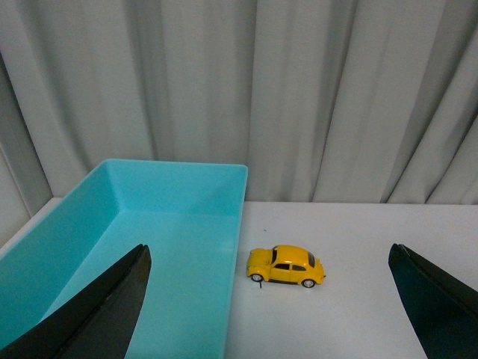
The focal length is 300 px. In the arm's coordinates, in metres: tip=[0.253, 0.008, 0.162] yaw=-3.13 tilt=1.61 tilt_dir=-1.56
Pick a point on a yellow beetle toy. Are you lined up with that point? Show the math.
Yellow beetle toy: at (286, 267)
Spot straight below the gripper: below the picture
Error right in the picture ≈ 0.060 m
Error up in the picture ≈ 0.220 m
Picture right, in the arm's axes = (cos(yaw), sin(yaw)) = (cos(-3.13), sin(-3.13)) = (-1.000, -0.012)
Picture up, in the arm's axes = (-sin(yaw), cos(yaw)) = (0.012, -1.000)
Move = error right * picture right + error up * picture up = 0.060 * (-1.000, -0.012) + 0.220 * (0.012, -1.000) = (-0.057, -0.221) m
Target = tip + move = (0.253, 0.008) + (-0.057, -0.221) = (0.196, -0.213) m
Distance to move = sqrt((-0.057)^2 + (-0.221)^2) = 0.228 m
Lined up (within 0.02 m)? 0.228 >= 0.02, so no
